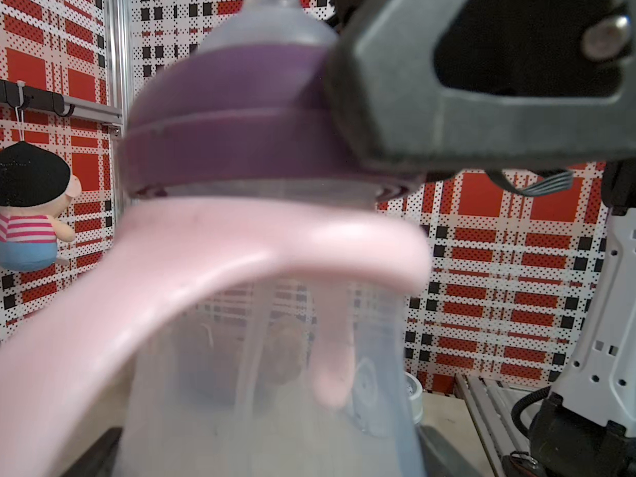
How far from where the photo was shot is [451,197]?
25.93 inches

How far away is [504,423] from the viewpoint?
586 mm

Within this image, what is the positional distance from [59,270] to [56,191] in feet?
0.727

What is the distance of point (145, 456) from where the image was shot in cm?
5.8

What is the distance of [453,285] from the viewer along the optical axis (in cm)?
68.2

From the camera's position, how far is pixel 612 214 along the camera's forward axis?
1.260 feet

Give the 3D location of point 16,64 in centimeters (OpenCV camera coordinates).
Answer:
(-46.8, -25.4, 48.4)

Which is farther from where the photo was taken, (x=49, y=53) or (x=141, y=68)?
(x=141, y=68)

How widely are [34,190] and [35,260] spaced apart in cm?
9.7

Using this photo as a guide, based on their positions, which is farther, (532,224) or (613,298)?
(532,224)

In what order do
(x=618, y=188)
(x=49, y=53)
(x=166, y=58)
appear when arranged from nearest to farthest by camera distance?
1. (x=618, y=188)
2. (x=49, y=53)
3. (x=166, y=58)

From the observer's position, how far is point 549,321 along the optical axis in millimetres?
680

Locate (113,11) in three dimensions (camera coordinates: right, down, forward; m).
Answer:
(-0.417, -0.432, 0.665)

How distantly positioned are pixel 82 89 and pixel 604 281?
0.824m

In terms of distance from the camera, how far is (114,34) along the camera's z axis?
0.670m

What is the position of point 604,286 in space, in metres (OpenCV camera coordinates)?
(0.272, 0.045, 0.380)

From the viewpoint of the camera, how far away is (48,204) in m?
0.461

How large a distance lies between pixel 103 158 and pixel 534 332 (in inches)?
35.40

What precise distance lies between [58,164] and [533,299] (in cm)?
81.5

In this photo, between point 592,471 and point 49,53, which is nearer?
point 592,471

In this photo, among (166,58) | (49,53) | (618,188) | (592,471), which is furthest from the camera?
(166,58)

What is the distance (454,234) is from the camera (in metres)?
0.668

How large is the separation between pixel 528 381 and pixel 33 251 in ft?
2.840
